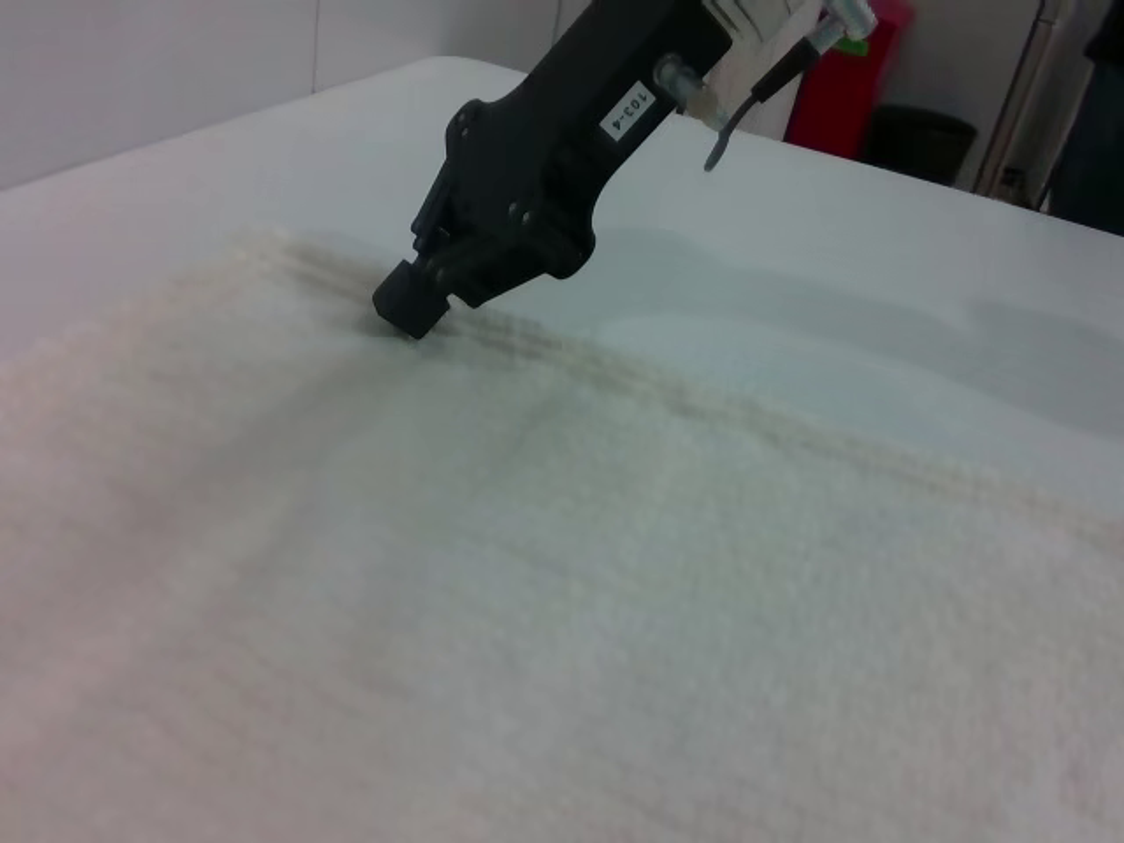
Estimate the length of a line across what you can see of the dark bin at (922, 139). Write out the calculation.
Real size ≈ 27.3 cm
Opposite edges: (868, 128), (965, 155)
Apparent size = sqrt((965 - 868)^2 + (155 - 128)^2) = 101 px
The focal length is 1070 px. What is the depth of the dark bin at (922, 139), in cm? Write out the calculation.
Depth = focal length * real size / apparent size = 1070 * 27.3 / 101 = 289.2 cm
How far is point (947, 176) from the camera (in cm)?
301.8
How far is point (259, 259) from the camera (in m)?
0.41
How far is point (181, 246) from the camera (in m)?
0.43
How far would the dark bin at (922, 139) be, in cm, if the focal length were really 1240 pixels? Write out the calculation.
Depth = focal length * real size / apparent size = 1240 * 27.3 / 101 = 335.2 cm
